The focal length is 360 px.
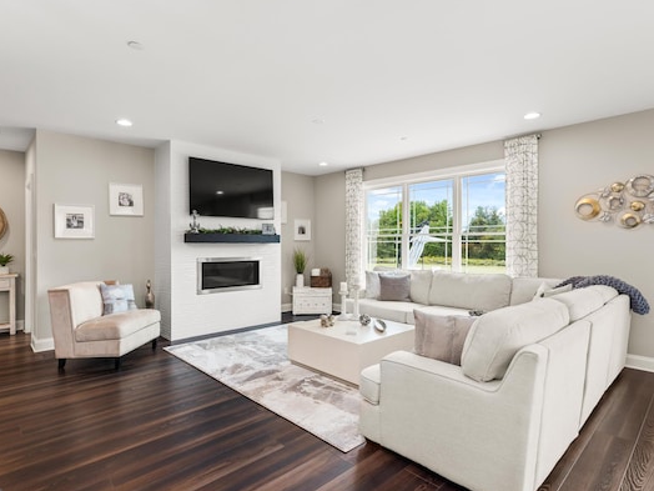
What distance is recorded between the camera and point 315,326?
3849 millimetres

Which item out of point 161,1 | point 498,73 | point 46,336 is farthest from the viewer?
point 46,336

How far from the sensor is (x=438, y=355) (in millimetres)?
2145

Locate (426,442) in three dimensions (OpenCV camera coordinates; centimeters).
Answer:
(55, 110, 201)

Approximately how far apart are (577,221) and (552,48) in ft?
8.00

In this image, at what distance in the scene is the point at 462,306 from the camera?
187 inches

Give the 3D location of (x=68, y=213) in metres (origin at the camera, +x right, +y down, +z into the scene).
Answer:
(-3.32, -0.41, 4.50)

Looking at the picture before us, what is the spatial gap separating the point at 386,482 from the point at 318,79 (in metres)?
2.98

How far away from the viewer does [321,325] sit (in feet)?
12.7

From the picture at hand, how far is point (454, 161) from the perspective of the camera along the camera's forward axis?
5.44 meters

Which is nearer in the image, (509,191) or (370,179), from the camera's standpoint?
(509,191)

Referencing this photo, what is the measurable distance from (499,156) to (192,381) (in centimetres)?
470

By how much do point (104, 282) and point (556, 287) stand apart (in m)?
5.36

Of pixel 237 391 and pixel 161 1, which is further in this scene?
pixel 237 391

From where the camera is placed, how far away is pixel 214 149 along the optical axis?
5246mm

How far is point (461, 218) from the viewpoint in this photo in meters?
5.45

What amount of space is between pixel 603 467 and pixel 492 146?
3991mm

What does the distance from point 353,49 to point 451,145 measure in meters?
3.05

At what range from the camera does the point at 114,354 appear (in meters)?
3.64

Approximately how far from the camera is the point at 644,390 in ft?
11.1

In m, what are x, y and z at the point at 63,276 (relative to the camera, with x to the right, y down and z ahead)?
(-3.37, 0.40, 4.46)

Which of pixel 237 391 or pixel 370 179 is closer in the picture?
pixel 237 391

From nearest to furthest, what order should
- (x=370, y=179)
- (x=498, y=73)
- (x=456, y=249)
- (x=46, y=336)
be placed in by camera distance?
(x=498, y=73) < (x=46, y=336) < (x=456, y=249) < (x=370, y=179)
